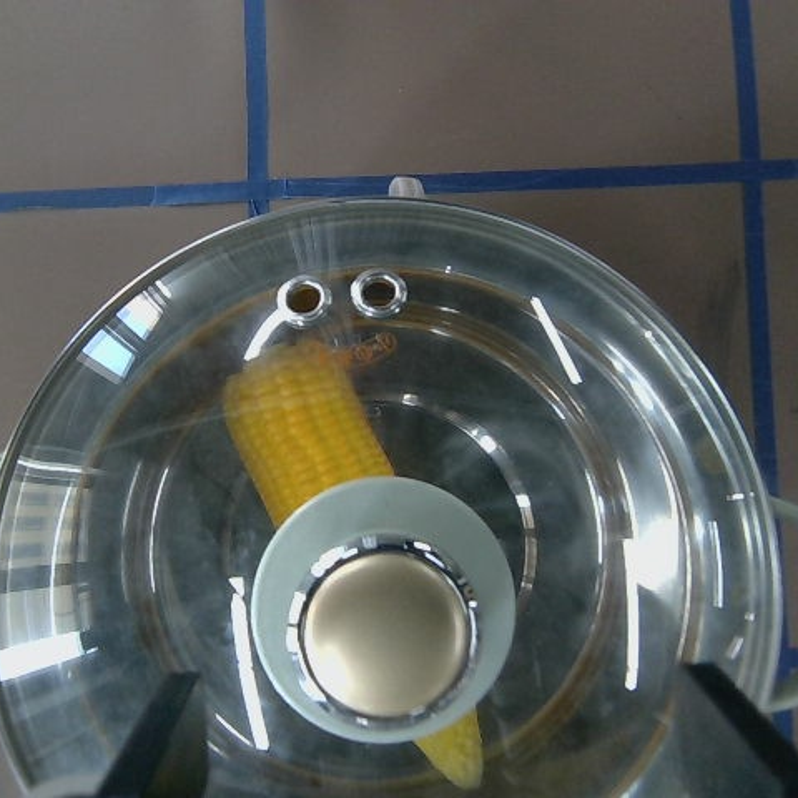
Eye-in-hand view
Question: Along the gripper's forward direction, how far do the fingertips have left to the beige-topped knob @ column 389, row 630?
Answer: 0.007 metres.

